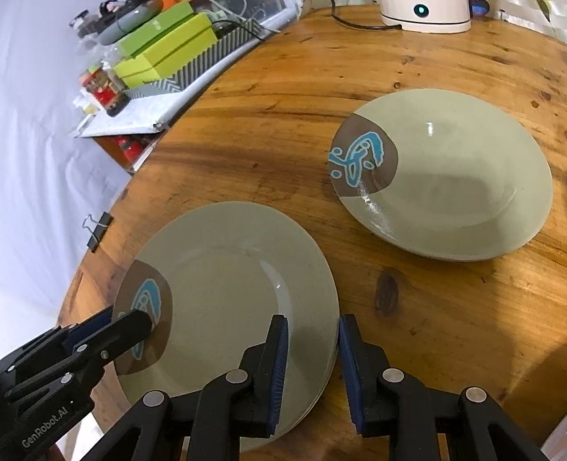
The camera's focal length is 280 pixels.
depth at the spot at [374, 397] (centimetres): 6.5
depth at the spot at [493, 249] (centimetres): 10.4
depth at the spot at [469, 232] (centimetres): 12.0
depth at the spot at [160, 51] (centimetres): 37.6
